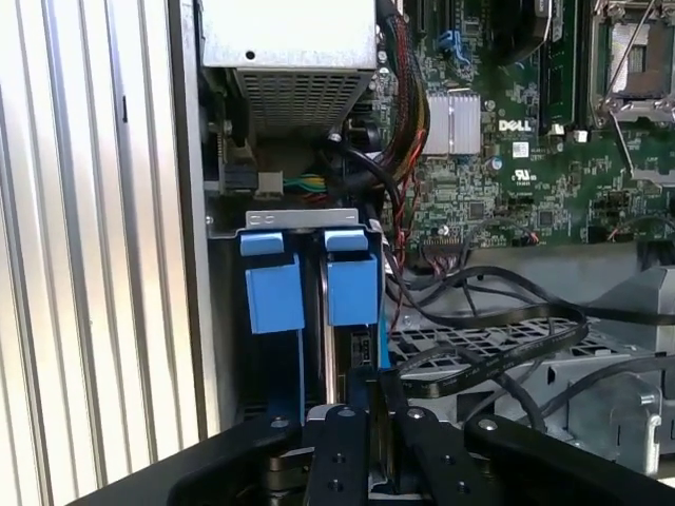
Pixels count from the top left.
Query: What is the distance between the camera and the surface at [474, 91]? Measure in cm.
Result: Its depth is about 30.5 centimeters.
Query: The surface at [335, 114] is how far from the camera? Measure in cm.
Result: 21.8 centimeters or so.
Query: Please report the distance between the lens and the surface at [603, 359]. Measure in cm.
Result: About 25.2 centimeters from the camera.
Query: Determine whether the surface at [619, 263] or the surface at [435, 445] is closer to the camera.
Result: It looks like the surface at [435, 445] is nearer.
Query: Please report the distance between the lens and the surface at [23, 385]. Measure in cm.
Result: It's roughly 28.9 centimeters from the lens.
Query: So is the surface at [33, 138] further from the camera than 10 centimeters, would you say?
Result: yes
